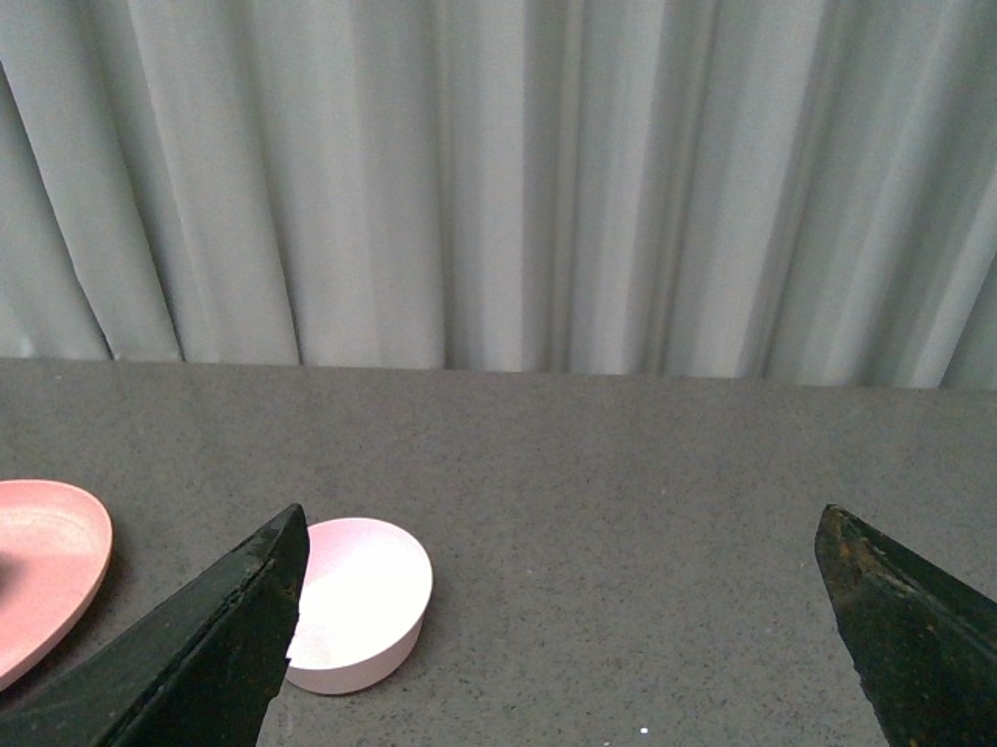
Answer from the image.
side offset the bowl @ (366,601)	Left: 0.104 m.
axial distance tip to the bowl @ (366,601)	0.229 m.
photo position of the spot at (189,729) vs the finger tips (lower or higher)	Lower.
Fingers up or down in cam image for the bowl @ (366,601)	Down.
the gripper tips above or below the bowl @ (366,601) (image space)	Above.
